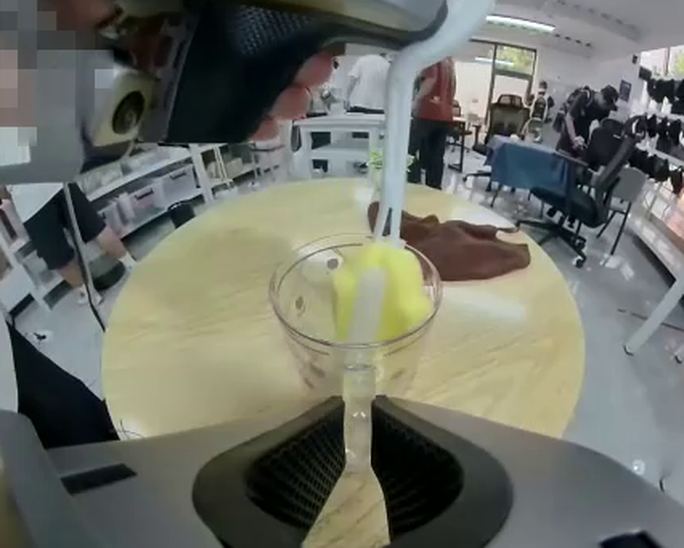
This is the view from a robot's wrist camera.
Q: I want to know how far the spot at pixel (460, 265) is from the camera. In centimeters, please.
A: It's about 25 cm away.
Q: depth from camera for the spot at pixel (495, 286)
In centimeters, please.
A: It's 24 cm away.
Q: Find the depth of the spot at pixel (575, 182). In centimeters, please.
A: The depth is 122 cm.
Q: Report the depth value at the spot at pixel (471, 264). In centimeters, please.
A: I'd estimate 25 cm.
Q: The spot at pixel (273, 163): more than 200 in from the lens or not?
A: no
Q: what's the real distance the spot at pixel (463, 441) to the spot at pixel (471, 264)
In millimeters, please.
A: Approximately 226 mm.
